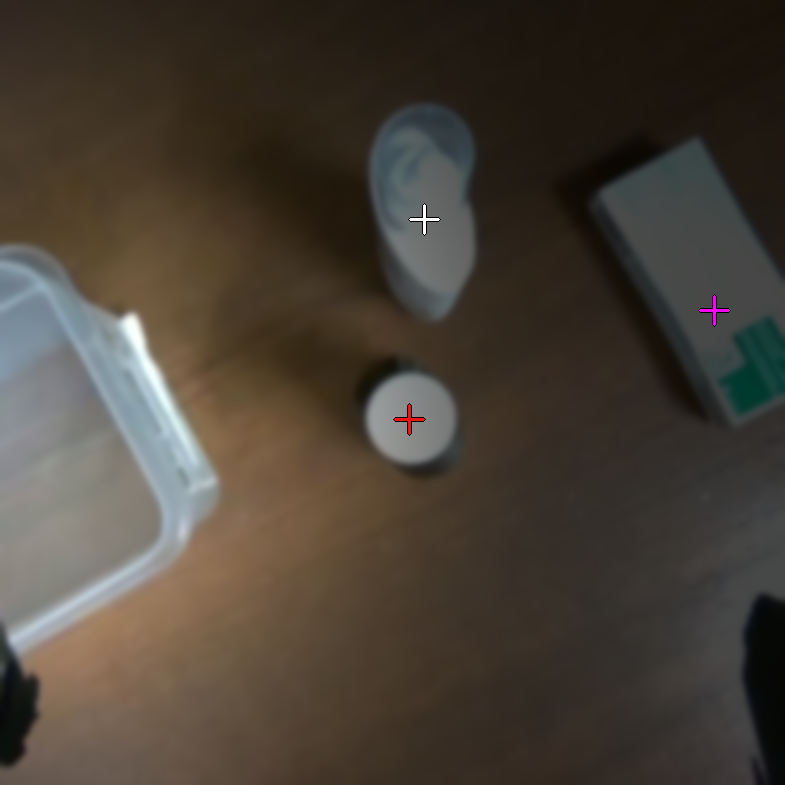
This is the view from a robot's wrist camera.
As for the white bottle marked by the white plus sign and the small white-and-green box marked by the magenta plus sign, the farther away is the small white-and-green box.
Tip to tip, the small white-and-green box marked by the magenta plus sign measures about twelve centimetres.
